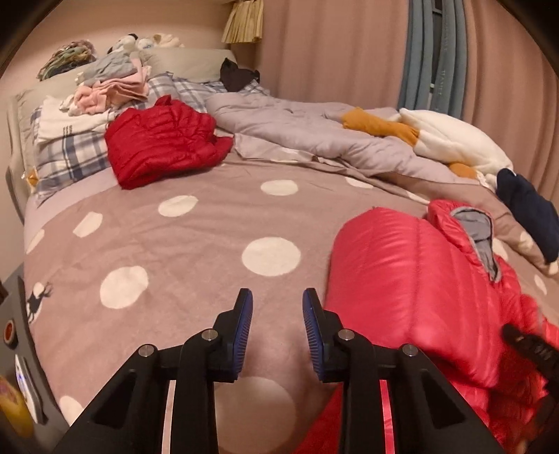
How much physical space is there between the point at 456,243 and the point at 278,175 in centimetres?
35.2

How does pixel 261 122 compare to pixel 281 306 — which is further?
pixel 261 122

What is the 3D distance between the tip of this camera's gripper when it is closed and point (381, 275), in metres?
0.082

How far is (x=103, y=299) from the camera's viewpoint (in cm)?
17.6

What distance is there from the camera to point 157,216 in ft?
0.990

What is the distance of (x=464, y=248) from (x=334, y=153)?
397mm

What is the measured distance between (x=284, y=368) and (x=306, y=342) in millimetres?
32

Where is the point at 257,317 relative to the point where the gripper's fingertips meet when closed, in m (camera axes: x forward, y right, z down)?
(0.059, -0.019, 0.037)

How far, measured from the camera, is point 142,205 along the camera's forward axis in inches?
12.76

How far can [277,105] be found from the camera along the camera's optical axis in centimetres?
81.5

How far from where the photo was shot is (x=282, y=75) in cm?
114.1

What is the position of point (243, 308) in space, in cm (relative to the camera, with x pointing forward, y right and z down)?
(9.9, -1.7, 3.3)

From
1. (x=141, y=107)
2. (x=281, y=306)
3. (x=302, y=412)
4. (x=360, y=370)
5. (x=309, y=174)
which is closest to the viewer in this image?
(x=360, y=370)

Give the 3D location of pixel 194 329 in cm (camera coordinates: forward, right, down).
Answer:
(17.2, -7.6, 8.0)

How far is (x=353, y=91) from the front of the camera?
1.005 meters

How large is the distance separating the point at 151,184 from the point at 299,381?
0.437 meters

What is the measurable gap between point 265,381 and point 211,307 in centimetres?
8.7

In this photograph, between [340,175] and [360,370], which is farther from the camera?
[340,175]

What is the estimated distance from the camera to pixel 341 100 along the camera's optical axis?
42.26 inches

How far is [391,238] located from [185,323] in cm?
20.3

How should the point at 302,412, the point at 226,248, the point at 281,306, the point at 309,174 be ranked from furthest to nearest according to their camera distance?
the point at 309,174 > the point at 226,248 > the point at 281,306 > the point at 302,412

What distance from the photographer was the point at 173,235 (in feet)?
0.879

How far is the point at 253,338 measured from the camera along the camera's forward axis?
0.565 ft

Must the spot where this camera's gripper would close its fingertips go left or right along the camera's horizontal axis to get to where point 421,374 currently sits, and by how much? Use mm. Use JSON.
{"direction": "right", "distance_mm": 51}

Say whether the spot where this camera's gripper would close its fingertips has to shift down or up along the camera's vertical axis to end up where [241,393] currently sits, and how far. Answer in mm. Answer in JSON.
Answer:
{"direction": "down", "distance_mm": 82}

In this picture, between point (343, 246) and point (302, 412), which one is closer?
point (302, 412)

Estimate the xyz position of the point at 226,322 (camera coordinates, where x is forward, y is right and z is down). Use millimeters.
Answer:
(88, -23, 36)
